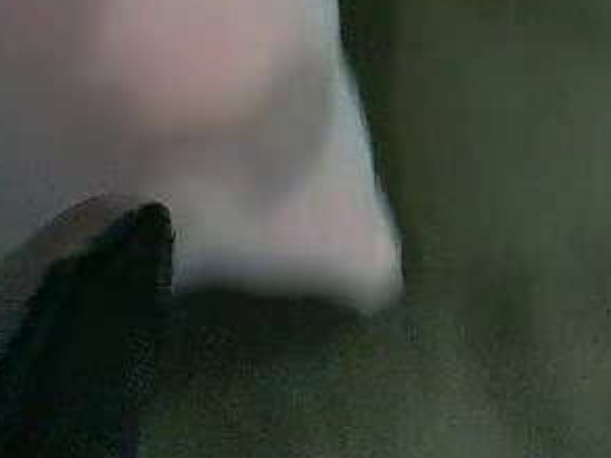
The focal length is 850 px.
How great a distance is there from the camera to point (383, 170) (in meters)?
0.283

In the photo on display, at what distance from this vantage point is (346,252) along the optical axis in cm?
22.5

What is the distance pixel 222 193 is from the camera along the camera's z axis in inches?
7.55

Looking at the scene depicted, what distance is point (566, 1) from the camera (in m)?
0.277

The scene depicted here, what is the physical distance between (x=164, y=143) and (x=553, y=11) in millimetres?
161

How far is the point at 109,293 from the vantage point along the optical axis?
0.085 meters

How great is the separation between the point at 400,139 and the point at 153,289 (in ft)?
0.628

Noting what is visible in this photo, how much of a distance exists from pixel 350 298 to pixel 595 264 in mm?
81

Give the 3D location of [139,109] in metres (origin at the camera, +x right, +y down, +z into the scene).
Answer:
(-0.033, -0.024, 0.173)

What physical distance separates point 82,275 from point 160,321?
0.024 m

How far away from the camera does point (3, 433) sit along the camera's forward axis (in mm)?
67

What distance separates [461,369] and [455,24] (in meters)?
0.116

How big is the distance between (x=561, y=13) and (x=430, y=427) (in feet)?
0.475

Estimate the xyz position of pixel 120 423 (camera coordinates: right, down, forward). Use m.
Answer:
(-0.018, 0.019, 0.090)

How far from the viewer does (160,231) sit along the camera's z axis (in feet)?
0.336

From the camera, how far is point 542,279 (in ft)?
0.888

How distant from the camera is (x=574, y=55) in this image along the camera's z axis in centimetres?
27.3

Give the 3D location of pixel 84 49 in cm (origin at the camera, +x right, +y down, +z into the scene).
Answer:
(-4.2, -3.5, 16.4)
